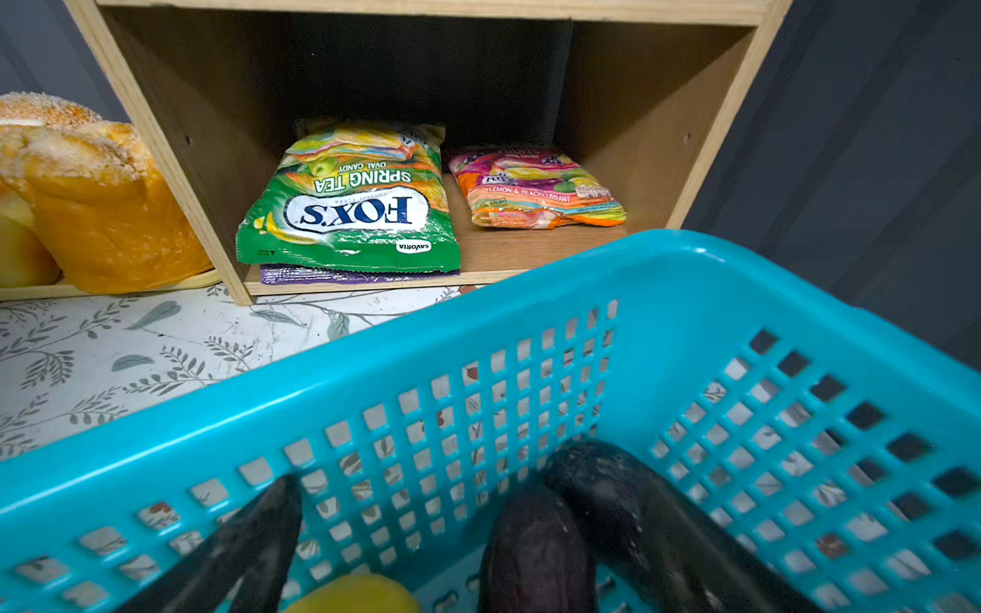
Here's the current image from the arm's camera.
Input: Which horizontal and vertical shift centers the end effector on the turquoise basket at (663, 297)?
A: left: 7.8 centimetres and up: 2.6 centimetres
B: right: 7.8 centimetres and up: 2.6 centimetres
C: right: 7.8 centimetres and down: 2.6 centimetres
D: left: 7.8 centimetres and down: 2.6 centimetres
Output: B
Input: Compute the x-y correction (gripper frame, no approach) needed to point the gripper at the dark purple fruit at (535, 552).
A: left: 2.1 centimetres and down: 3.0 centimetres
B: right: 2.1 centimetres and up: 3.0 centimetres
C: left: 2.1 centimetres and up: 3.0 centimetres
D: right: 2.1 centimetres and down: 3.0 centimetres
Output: D
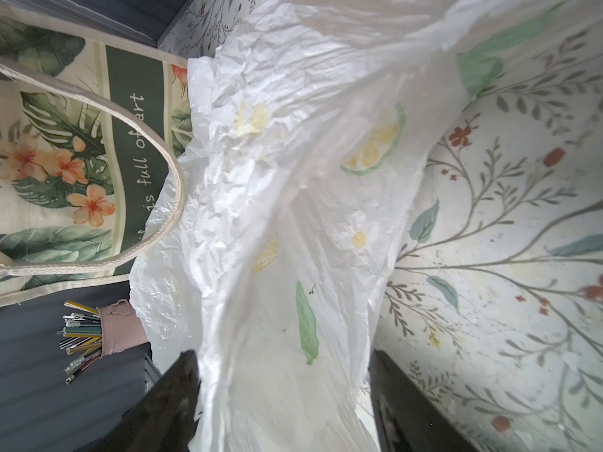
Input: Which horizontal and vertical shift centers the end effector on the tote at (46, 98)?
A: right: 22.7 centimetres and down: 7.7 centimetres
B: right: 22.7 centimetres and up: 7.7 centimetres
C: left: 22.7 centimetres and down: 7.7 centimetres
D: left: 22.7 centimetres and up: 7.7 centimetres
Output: D
